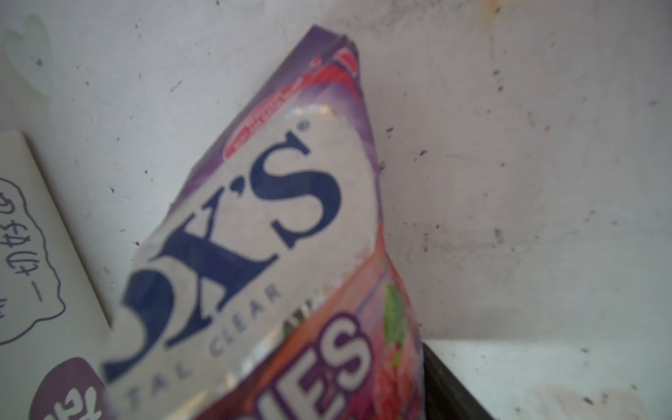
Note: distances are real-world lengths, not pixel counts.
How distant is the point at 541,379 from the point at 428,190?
85mm

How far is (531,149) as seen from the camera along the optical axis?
7.8 cm

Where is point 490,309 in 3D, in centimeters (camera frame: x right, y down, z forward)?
(6.4, 3.2, 9.3)

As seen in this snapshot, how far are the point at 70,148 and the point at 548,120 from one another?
0.703ft

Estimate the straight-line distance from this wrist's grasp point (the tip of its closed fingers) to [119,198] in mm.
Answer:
131

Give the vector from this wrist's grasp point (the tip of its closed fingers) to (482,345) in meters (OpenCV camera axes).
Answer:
(0.064, -0.003, 0.002)

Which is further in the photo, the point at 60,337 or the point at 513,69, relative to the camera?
the point at 60,337

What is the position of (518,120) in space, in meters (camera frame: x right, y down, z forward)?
(0.063, -0.031, 0.078)

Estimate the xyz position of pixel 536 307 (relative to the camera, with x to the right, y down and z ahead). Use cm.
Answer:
(7.8, 3.0, 8.9)

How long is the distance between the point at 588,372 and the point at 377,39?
5.51 inches

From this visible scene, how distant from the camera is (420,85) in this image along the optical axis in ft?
0.269

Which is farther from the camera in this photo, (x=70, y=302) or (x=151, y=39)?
(x=70, y=302)

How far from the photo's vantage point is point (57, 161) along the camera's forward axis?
5.11 inches

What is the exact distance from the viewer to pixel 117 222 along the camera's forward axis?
13.0 centimetres

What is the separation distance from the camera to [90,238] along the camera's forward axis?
0.137m

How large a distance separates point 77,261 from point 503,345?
22.2 cm

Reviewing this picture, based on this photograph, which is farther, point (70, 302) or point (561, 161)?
point (70, 302)

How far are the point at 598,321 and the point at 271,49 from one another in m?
0.153

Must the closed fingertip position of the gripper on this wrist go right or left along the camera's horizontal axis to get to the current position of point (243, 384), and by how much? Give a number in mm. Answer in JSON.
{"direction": "left", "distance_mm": 19}

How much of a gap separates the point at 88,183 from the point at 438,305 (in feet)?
0.614

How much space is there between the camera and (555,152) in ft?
0.253

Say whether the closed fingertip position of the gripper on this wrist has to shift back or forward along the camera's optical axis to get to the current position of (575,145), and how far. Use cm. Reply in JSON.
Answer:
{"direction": "back", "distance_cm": 1.9}

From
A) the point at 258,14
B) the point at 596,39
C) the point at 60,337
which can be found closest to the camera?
the point at 596,39

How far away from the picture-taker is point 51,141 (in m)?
0.128

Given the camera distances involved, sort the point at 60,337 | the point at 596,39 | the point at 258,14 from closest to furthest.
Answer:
1. the point at 596,39
2. the point at 258,14
3. the point at 60,337

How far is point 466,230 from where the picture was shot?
0.089 metres

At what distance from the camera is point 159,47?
101 millimetres
